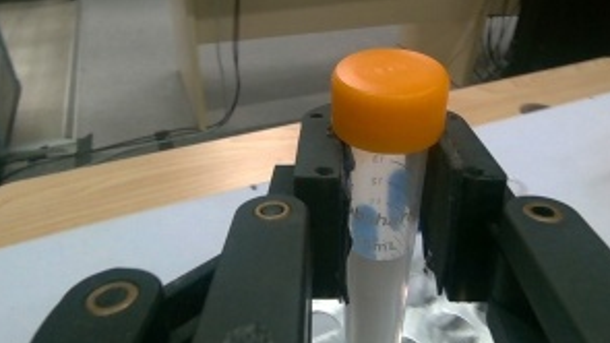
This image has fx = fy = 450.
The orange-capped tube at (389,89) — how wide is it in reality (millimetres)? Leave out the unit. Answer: 22
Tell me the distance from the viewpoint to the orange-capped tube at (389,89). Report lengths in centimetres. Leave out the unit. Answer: 8.3
